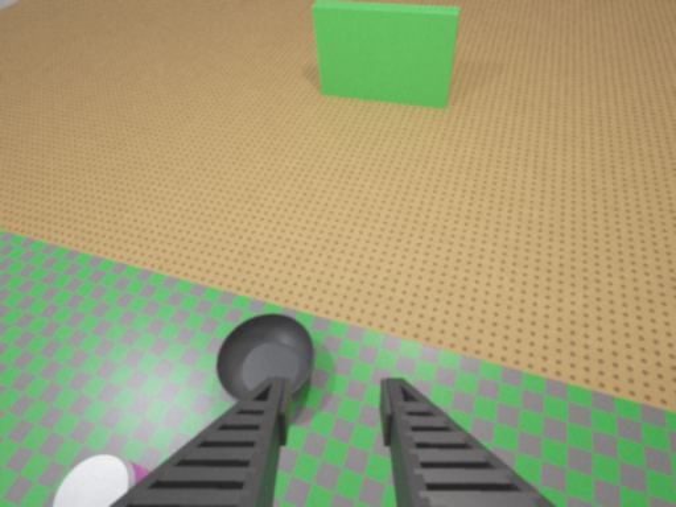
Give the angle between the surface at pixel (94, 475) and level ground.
0 deg.
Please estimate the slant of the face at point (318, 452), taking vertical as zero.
90 deg.
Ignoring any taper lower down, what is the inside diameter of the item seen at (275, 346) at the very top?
11.7 cm.
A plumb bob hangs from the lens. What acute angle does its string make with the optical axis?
40 deg.
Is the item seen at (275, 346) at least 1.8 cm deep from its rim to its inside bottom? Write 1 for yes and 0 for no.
1
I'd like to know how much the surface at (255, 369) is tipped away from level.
0 deg.
